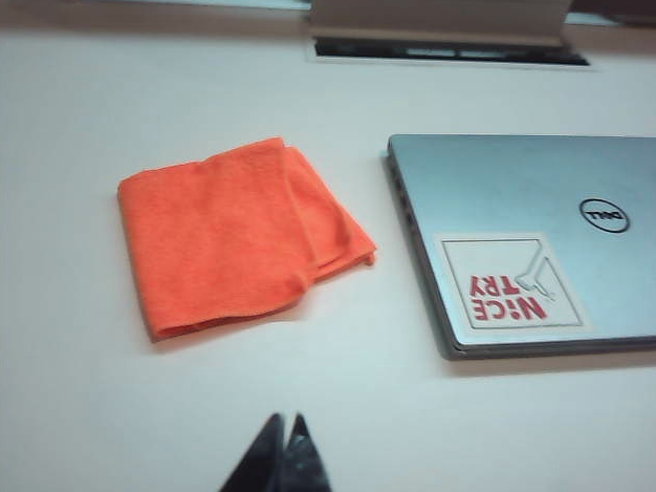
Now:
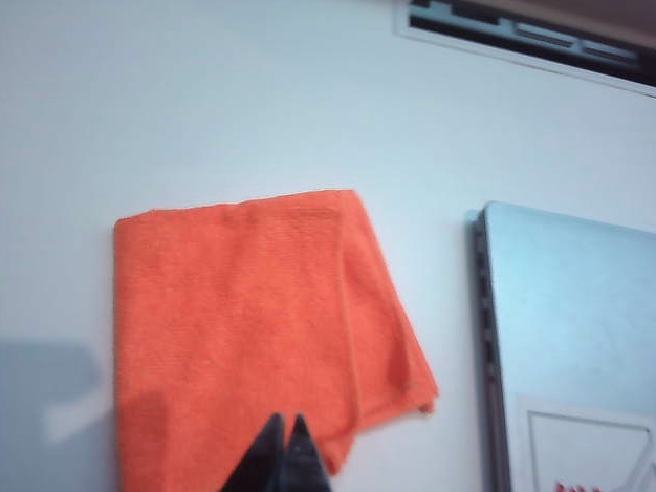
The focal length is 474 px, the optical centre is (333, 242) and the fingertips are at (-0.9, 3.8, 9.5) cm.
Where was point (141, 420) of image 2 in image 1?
[157, 285]
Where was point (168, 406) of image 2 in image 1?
[175, 277]
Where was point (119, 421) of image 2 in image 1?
[141, 288]
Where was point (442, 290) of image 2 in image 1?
[370, 196]
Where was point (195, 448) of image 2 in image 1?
[198, 295]
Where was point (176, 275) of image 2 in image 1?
[167, 206]
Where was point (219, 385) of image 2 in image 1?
[210, 261]
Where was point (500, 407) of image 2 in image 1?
[422, 246]
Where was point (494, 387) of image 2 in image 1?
[417, 237]
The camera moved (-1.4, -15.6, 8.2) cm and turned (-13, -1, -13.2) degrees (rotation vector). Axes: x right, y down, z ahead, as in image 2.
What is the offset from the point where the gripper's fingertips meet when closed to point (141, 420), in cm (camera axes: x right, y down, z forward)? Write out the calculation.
Match in image 1: (157, 285)
Lens distortion: small
With the camera's turn undone = (157, 285) rotated by (13, 1, 13.2) degrees = (171, 137)
Disparity in y = 137 − 420 = -283 px
Pixels from centre = 137 − 242 = -105 px
Depth = (focal length × move down − pixels from centre × move ahead) ÷ disparity = (474 × (-15.6) − (-105) × 8.2) ÷ (-283) = (-7394.4 − (-861)) ÷ (-283) = -6533.4 ÷ (-283) = 23.1 cm
Right of the camera = (x − centre x) × depth ÷ focal length = (141 − 333) × 23.1 ÷ 474 = -9.4 cm
Down from the camera = (y − centre y) × depth ÷ focal length = (420 − 242) × 23.1 ÷ 474 = 8.7 cm
Offset = (right, down, depth) − fingertips = (-9.4, 8.7, 23.1) − (-0.9, 3.8, 9.5) = (-8.5, 4.9, 13.6) cm
Would the fingertips close on that exact spot? no
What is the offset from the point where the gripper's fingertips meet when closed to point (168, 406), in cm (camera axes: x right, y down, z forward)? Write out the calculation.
Match in image 1: (175, 277)
Lens distortion: small
With the camera's turn undone = (175, 277) rotated by (13, 1, 13.2) degrees = (190, 133)
Disparity in y = 133 − 406 = -273 px
Pixels from centre = 133 − 242 = -109 px
Depth = (focal length × move down − pixels from centre × move ahead) ÷ disparity = (474 × (-15.6) − (-109) × 8.2) ÷ (-273) = (-7394.4 − (-893.8)) ÷ (-273) = -6500.6 ÷ (-273) = 23.8 cm
Right of the camera = (x − centre x) × depth ÷ focal length = (168 − 333) × 23.8 ÷ 474 = -8.3 cm
Down from the camera = (y − centre y) × depth ÷ focal length = (406 − 242) × 23.8 ÷ 474 = 8.2 cm
Offset = (right, down, depth) − fingertips = (-8.3, 8.2, 23.8) − (-0.9, 3.8, 9.5) = (-7.4, 4.4, 14.3) cm
Would the fingertips close on that exact spot? no
